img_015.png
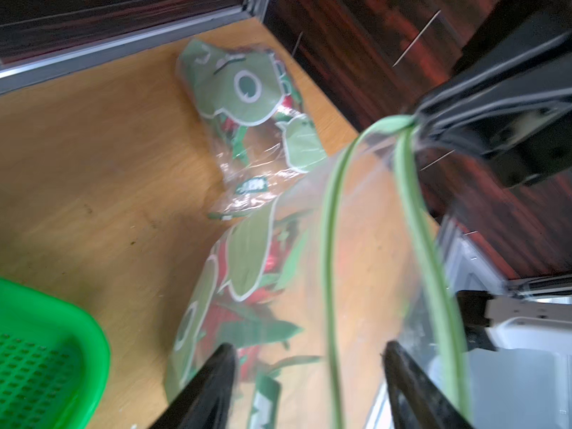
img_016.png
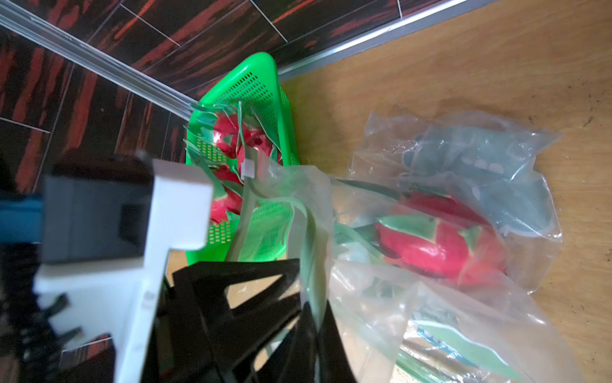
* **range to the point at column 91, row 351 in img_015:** 228 millimetres.
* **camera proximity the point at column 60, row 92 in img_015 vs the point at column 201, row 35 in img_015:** The point at column 60, row 92 in img_015.
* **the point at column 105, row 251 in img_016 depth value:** 74 millimetres.
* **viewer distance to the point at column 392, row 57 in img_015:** 514 millimetres.
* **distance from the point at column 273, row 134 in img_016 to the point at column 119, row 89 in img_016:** 555 millimetres.
